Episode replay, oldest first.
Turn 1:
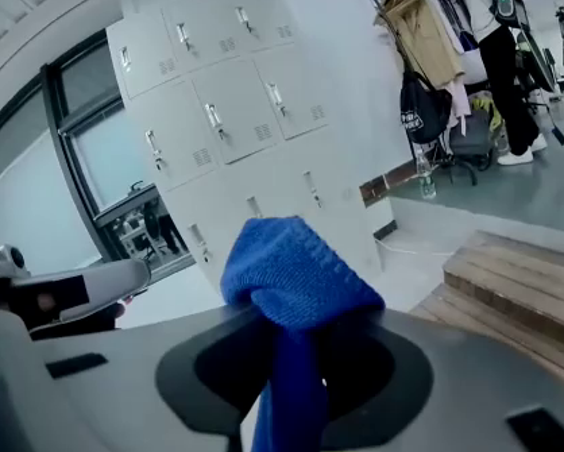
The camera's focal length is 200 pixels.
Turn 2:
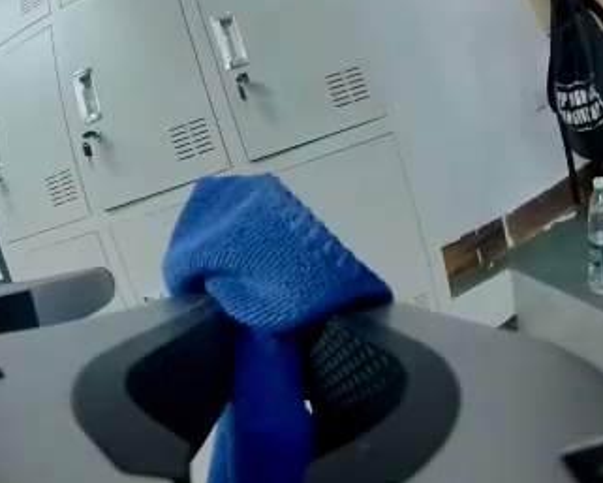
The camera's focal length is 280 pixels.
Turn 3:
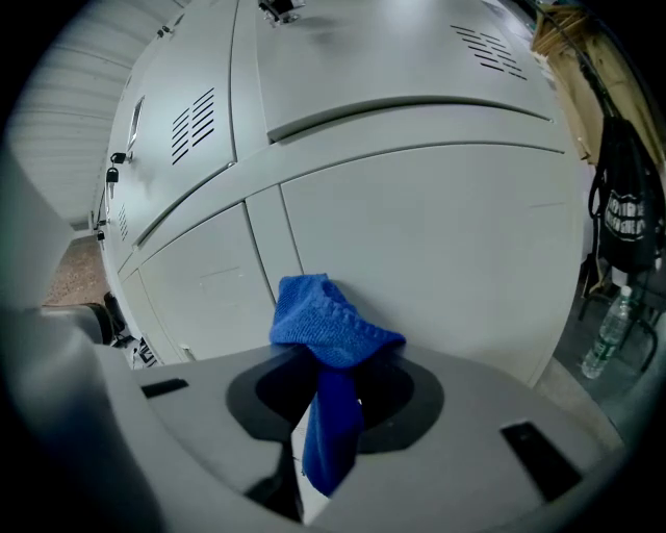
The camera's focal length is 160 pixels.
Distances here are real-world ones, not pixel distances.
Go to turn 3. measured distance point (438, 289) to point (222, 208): 6.7 inches
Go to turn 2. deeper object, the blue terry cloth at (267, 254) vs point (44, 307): Point (44, 307)
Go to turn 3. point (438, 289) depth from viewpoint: 3.7 inches
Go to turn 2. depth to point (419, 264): 21.9 inches
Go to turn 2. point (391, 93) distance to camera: 35.3 inches
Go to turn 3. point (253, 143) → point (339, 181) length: 2.8 inches
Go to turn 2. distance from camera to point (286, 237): 3.4 inches
